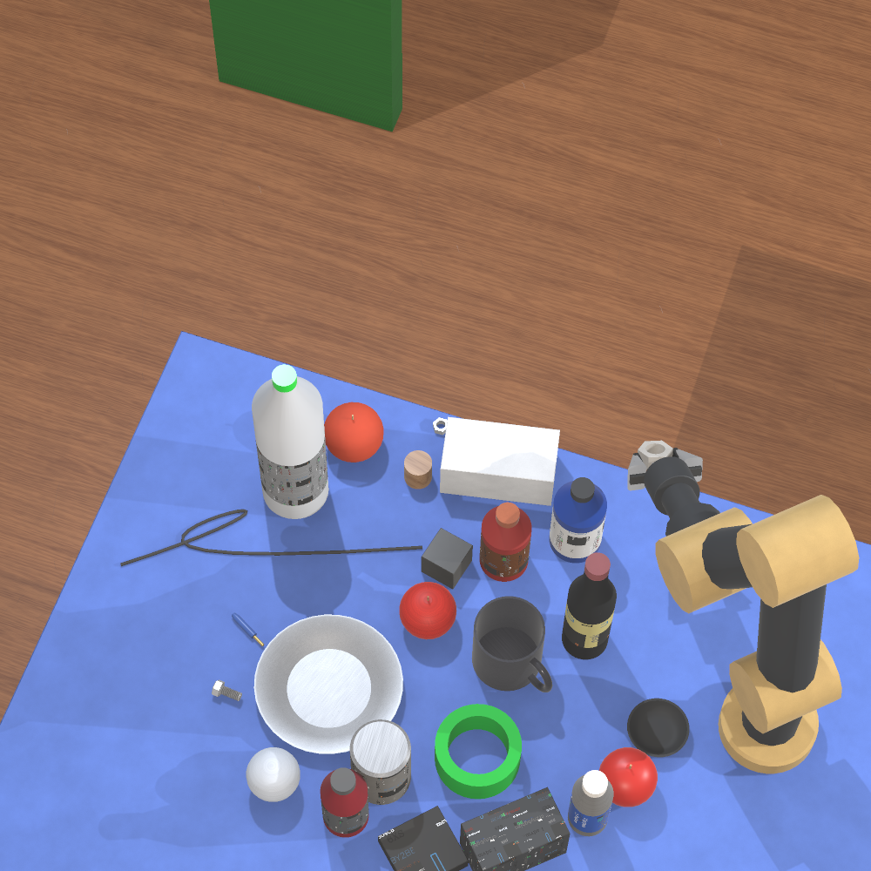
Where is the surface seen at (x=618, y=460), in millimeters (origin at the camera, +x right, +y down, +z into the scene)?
(311, 42, 3870)

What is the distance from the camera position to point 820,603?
2570 mm

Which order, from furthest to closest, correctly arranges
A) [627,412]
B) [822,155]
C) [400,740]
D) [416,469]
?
[822,155] > [627,412] > [416,469] > [400,740]

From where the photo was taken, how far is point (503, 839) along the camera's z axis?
8.977 feet

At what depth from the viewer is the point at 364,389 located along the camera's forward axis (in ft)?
10.198

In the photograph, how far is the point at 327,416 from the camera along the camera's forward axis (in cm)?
302.7

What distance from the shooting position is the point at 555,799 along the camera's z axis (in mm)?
2842

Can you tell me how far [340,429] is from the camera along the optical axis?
300.1 cm

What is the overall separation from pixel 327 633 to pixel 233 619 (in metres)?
0.124

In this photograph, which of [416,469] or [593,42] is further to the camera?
[593,42]

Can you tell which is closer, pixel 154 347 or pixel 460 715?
pixel 460 715

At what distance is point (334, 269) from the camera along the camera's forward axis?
4.040 m

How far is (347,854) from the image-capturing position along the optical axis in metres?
2.806

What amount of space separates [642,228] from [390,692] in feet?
4.749

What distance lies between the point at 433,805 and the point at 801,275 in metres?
1.559

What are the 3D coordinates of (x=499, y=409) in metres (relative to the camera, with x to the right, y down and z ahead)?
(0.110, -0.044, 3.912)

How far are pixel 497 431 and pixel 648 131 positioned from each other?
134.3 centimetres
